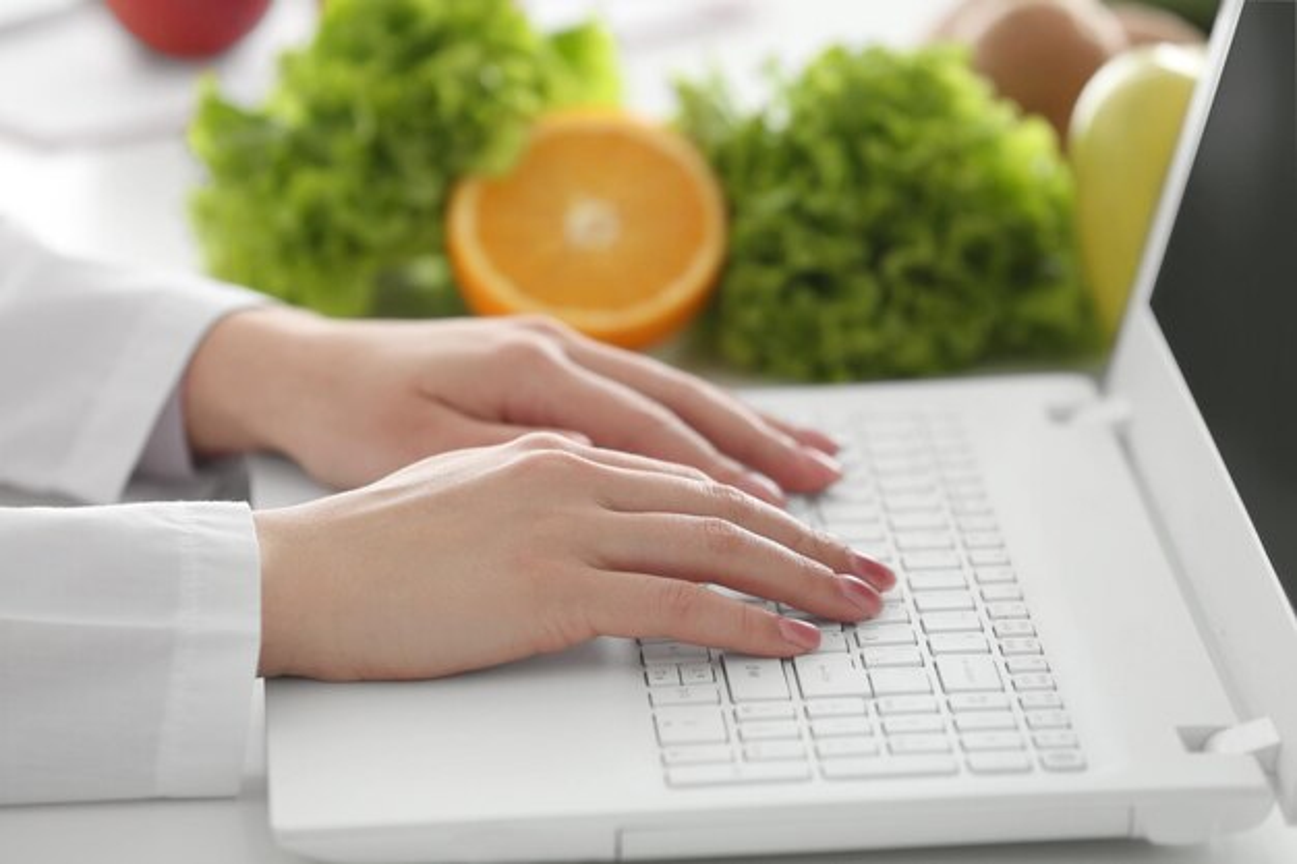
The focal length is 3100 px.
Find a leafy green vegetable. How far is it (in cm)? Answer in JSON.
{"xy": [889, 222], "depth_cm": 90.8}
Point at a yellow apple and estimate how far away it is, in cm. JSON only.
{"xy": [1126, 160], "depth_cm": 89.9}
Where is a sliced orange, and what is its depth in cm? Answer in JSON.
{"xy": [593, 228], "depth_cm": 92.0}
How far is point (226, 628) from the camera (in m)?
0.710
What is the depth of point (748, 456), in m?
0.815
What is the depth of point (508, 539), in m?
0.731
